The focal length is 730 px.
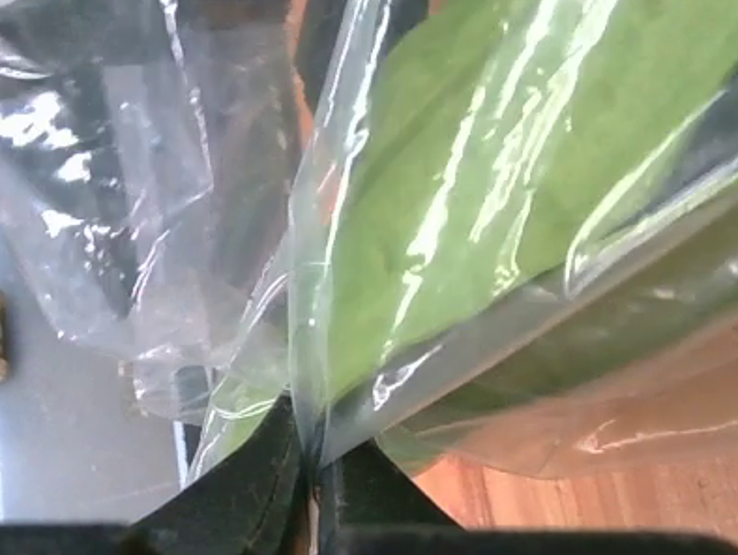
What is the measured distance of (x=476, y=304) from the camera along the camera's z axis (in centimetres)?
10.2

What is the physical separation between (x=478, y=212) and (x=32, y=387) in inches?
22.01

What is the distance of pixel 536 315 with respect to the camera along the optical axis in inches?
3.91

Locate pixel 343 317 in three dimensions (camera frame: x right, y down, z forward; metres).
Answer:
(-0.004, 0.006, 0.113)

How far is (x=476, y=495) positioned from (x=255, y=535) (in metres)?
0.186

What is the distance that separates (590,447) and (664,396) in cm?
2.9

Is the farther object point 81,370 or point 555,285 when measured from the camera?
point 81,370

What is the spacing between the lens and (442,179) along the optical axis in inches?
4.19

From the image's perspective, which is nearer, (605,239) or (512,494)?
(605,239)

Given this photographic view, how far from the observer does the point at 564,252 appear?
0.318ft

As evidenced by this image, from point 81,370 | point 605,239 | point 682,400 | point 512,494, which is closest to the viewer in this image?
point 605,239

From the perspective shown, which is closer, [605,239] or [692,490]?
[605,239]

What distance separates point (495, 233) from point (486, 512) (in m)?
0.168

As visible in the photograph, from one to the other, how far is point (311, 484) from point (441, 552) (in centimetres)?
6.8

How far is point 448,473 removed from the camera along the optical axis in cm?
25.6

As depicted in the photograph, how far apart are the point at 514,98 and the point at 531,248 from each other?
0.021 metres

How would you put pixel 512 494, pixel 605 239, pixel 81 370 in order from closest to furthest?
pixel 605 239
pixel 512 494
pixel 81 370

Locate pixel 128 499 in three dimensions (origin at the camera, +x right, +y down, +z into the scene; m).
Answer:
(-0.148, 0.137, 0.439)

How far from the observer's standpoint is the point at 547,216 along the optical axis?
9.8cm

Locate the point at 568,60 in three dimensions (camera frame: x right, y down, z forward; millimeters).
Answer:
(26, -28, 97)

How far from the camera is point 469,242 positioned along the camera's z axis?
10.3 cm

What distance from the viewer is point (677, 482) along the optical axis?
19.7cm

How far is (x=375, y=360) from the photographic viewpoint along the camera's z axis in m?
0.109
